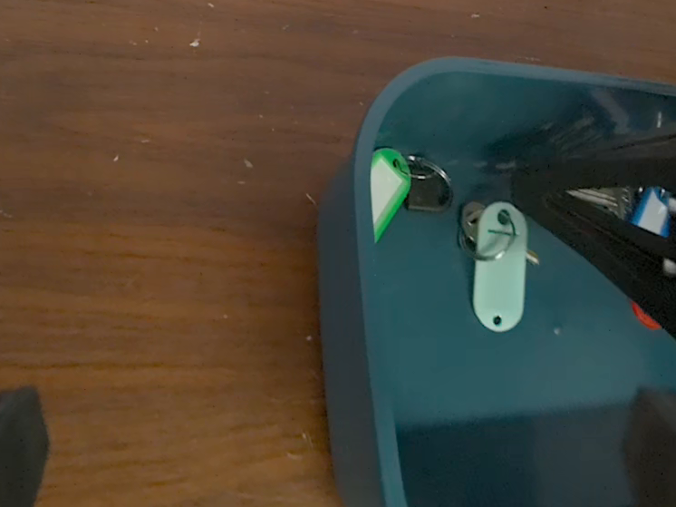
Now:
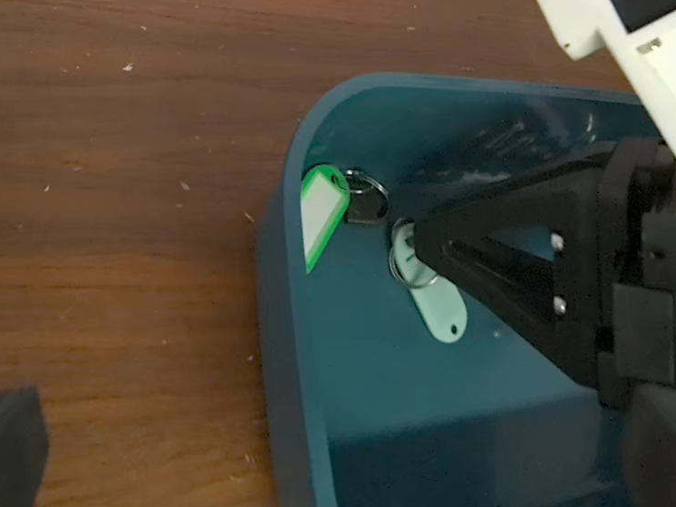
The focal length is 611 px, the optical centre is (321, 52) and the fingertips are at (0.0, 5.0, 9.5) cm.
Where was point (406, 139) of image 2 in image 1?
[470, 127]
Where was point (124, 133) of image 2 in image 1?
[190, 108]
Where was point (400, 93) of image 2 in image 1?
[469, 79]
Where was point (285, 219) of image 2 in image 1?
[356, 199]
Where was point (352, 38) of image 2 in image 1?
[416, 23]
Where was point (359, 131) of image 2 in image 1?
[425, 117]
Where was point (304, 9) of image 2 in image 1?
out of view
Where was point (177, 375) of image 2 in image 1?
[236, 350]
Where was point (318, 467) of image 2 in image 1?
[385, 449]
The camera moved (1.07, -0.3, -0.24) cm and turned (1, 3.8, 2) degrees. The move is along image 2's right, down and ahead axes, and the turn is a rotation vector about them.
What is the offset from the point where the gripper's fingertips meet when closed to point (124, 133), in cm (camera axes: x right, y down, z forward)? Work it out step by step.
Match in image 1: (190, 108)
Lens distortion: small
Corrected for the turn = (190, 108) rotated by (-1, -3.8, -2) degrees = (149, 125)
Disparity in x = 149 − 124 = 25 px
Pixels from centre = 149 − 321 = -172 px
Depth = (focal length × move right − pixels from centre × move ahead) ÷ disparity = (611 × 1.07 − (-172) × (-0.24)) ÷ 25 = (653.77 − 41.28) ÷ 25 = 612.49 ÷ 25 = 24.5 cm
Right of the camera ≈ -7.9 cm
Down from the camera ≈ 3.0 cm
Offset = (right, down, depth) − fingertips = (-7.9, 3.0, 24.5) − (0.0, 5.0, 9.5) = (-7.9, -2.0, 15.0) cm
Between the fingers? no
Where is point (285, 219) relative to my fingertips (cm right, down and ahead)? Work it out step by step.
Match in image 1: (356, 199)
Lens distortion: small
Corrected for the turn = (356, 199) rotated by (-1, -3.8, -2) degrees = (321, 209)
Disparity in x = 321 − 285 = 36 px
Pixels from centre = 321 − 321 = 0 px
Depth = (focal length × move right − pixels from centre × move ahead) ÷ disparity = (611 × 1.07 − 0 × (-0.24)) ÷ 36 = (653.77 − 0) ÷ 36 = 653.77 ÷ 36 = 18.2 cm
Right of the camera ≈ -1.1 cm
Down from the camera ≈ 4.6 cm
Offset = (right, down, depth) − fingertips = (-1.1, 4.6, 18.2) − (0.0, 5.0, 9.5) = (-1.1, -0.4, 8.7) cm
Between the fingers? no
